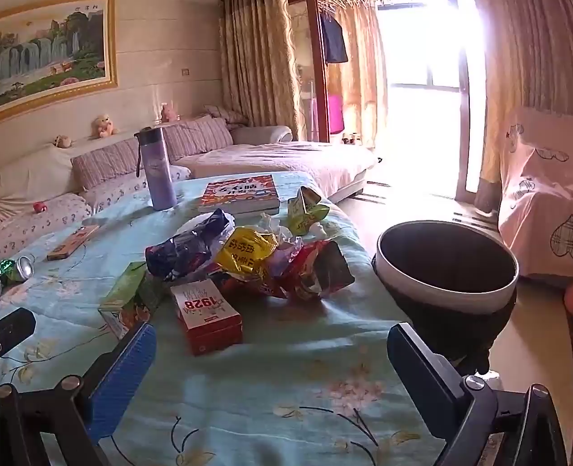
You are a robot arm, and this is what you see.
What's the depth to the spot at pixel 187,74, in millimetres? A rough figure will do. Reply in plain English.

Depth: 2440mm.

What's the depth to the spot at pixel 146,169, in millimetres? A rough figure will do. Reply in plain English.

Depth: 568mm.

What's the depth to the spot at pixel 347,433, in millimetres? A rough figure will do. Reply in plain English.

Depth: 149mm.

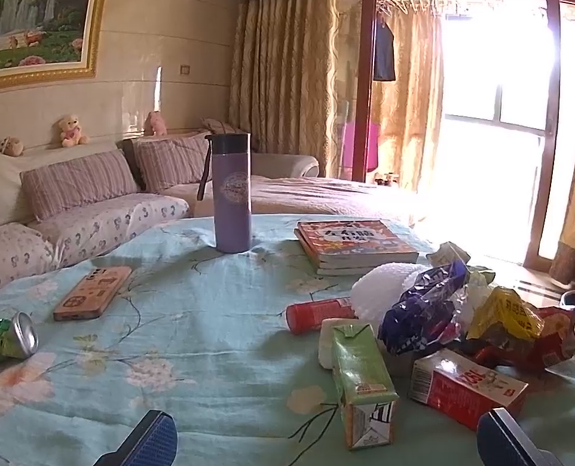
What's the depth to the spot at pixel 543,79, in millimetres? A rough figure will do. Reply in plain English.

Depth: 2594mm.

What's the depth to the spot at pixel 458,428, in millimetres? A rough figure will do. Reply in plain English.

Depth: 212mm.

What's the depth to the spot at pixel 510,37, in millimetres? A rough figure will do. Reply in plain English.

Depth: 2712mm.

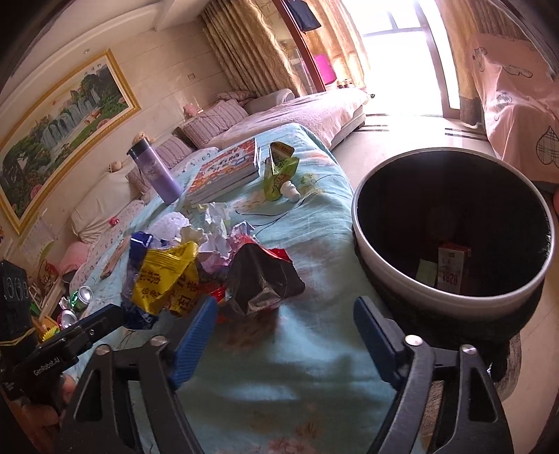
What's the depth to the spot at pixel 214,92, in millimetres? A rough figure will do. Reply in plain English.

Depth: 2226mm.

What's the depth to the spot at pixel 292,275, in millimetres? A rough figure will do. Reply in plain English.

Depth: 137mm.

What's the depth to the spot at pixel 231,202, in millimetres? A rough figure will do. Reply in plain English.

Depth: 342mm.

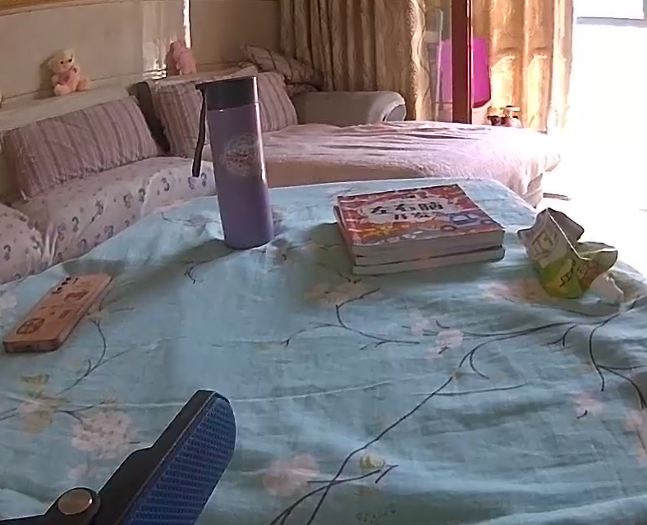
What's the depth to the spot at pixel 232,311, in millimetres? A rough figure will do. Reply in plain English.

Depth: 444mm.

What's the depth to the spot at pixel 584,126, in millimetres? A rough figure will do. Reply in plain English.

Depth: 3191mm.

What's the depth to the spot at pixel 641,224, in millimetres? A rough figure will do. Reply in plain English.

Depth: 1865mm.

